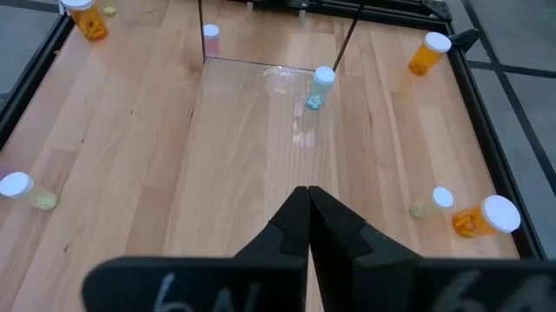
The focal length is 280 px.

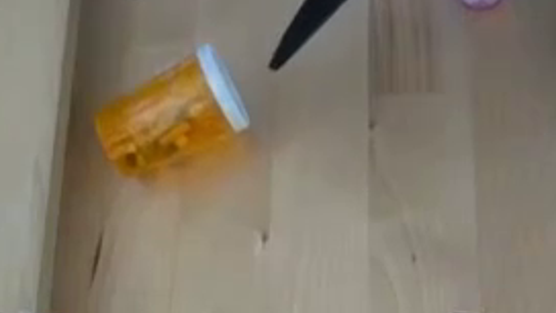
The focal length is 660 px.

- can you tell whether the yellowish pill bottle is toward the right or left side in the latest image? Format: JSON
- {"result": "left"}
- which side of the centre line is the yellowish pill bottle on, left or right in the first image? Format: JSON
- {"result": "right"}
